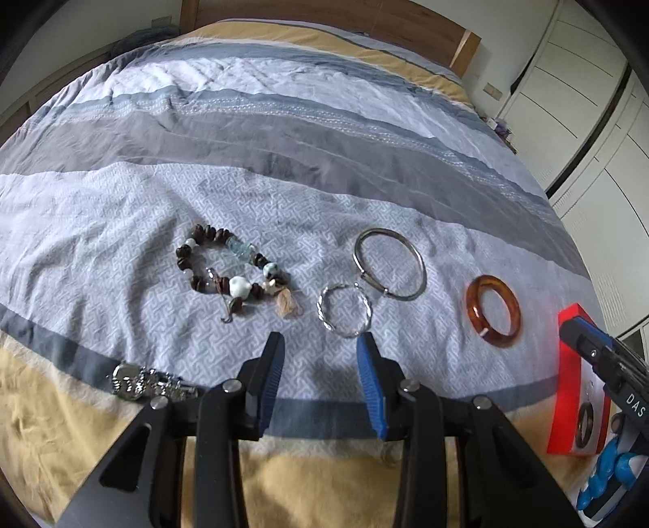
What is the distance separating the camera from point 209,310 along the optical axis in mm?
140

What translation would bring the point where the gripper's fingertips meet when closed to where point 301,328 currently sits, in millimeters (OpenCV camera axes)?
(-12, -1, 22)

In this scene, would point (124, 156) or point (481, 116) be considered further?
point (481, 116)

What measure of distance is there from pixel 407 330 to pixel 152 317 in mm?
174

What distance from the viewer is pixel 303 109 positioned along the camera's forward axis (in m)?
0.325

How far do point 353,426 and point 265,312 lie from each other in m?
0.089

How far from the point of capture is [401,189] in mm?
257

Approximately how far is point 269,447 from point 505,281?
278 mm

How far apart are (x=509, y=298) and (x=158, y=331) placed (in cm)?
30.9

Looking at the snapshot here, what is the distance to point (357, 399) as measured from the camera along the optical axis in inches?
5.41

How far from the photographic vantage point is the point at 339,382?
14.0 cm

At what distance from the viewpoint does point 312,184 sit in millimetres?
222

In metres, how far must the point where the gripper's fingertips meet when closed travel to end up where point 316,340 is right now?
0.022

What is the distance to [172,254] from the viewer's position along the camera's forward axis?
5.95 inches

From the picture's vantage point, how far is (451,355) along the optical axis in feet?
0.557

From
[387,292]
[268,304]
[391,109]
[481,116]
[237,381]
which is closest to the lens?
[237,381]

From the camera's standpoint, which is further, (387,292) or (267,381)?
(387,292)

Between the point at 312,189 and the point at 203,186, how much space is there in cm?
9.7

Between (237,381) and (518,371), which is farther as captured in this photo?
(518,371)

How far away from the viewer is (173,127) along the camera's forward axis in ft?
0.773

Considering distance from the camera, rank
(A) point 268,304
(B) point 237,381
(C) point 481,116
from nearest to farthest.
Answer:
1. (B) point 237,381
2. (A) point 268,304
3. (C) point 481,116

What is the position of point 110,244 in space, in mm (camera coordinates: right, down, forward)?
(-160, -22, 138)

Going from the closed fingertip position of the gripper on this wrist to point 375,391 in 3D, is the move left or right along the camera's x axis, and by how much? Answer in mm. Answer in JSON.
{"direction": "right", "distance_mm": 19}

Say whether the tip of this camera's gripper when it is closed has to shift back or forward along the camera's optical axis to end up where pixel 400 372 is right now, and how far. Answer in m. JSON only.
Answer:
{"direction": "back", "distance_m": 0.041}

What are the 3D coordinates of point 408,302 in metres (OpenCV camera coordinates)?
(0.068, 0.023, 0.185)

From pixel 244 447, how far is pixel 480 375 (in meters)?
0.185

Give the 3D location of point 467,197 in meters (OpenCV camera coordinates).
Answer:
(0.207, -0.108, 0.298)
